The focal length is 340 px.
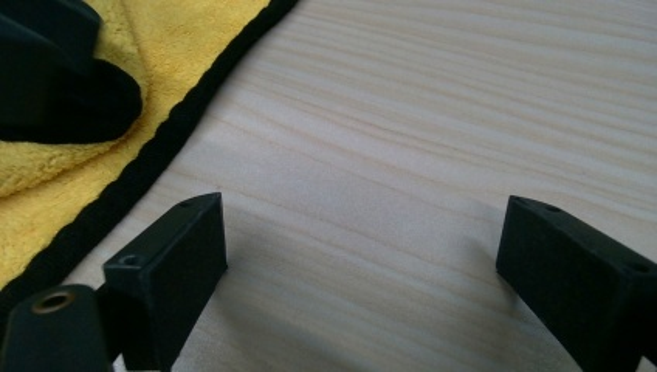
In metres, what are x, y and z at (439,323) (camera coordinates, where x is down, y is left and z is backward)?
(0.039, -0.031, -0.095)

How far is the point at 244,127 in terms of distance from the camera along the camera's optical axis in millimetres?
128

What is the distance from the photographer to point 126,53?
0.138 metres

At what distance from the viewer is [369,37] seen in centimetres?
15.2

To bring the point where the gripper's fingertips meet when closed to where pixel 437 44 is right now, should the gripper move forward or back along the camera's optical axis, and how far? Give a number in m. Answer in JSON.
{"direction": "forward", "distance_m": 0.038}

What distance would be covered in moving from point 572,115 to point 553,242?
0.087m

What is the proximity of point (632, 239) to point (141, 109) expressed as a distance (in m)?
0.173

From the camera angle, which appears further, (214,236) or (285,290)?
(285,290)

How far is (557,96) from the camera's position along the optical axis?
5.32 inches

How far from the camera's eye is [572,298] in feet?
0.218

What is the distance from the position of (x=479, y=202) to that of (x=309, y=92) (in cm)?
7.7

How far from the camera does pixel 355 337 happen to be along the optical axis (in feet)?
0.306

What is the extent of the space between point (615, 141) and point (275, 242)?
0.426ft

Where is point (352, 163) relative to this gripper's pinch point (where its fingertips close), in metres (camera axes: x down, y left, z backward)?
(-0.014, 0.000, -0.008)

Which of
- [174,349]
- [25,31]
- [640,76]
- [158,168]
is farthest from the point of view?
[640,76]

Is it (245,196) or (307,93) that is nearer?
(245,196)

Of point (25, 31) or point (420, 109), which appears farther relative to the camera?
point (420, 109)

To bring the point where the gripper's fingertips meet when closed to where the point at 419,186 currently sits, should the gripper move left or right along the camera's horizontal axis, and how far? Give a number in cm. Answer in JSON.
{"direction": "right", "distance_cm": 2.3}

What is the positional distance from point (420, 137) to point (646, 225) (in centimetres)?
7.8

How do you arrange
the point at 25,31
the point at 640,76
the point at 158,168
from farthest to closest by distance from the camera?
the point at 640,76
the point at 158,168
the point at 25,31

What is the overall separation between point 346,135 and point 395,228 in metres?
0.040

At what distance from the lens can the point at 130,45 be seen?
143mm

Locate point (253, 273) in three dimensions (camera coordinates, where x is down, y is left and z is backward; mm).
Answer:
(27, 23, -102)

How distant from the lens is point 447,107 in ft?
0.436

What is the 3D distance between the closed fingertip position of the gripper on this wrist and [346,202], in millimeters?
3

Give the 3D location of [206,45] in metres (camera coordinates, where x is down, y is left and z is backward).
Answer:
(-0.061, 0.053, -0.147)

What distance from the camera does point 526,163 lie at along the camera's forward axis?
0.120 meters
